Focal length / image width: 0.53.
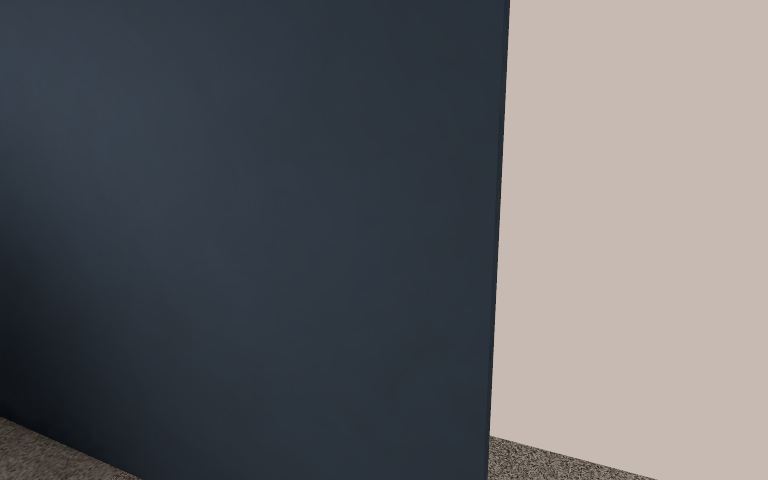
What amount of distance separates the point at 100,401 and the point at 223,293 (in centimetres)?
147.1

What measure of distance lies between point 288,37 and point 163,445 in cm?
231.4

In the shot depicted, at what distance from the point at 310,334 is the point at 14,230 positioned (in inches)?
72.96

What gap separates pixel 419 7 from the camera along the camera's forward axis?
1.08 metres

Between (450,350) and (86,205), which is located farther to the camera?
(86,205)

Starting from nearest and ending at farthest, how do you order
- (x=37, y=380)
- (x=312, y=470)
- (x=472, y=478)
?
1. (x=472, y=478)
2. (x=312, y=470)
3. (x=37, y=380)

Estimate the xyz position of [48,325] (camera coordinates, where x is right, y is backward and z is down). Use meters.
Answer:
(-1.966, -2.427, 0.501)

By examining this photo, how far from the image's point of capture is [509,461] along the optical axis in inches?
102.48

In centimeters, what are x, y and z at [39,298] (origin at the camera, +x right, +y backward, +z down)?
(-196.6, -236.3, 33.4)

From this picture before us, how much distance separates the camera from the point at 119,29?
1492mm

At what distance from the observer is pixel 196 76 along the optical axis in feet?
4.68

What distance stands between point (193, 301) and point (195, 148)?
69.5 cm

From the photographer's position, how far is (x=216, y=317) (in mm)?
1808

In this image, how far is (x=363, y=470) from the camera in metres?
1.76

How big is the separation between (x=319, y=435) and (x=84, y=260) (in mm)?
1447

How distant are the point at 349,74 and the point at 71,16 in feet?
3.90

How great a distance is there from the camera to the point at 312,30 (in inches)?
47.72

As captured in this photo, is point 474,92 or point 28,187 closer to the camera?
point 474,92

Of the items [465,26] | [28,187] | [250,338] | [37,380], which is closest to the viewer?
[465,26]

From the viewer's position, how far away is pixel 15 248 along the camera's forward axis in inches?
89.96

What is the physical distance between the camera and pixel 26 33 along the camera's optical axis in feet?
5.54

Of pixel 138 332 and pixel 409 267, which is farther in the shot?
pixel 138 332

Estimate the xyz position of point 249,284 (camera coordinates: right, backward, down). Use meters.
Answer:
(-0.540, -1.661, 0.178)
